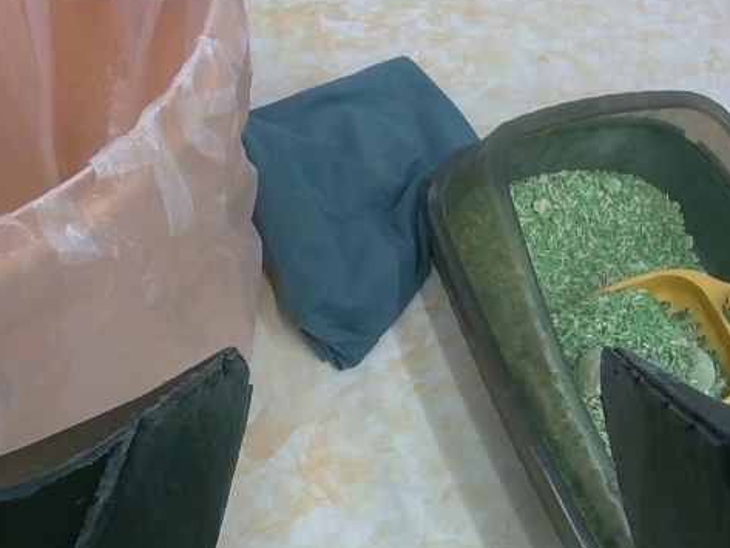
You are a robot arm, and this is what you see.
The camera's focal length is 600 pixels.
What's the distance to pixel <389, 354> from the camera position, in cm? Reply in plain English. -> Pixel <389, 354> sits about 40.8 cm away.
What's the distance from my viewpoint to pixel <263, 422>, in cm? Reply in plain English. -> 37.6 cm.
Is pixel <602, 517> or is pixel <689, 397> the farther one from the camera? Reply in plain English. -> The more distant is pixel <602, 517>.
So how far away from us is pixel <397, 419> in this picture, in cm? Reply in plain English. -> Maybe 38.6 cm.
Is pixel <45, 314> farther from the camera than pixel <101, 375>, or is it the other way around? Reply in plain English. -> Pixel <101, 375> is further away.
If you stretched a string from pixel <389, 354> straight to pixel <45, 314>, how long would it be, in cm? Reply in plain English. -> ~26.8 cm
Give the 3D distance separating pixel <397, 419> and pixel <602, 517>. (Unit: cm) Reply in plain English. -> Straight line: 14.1 cm.
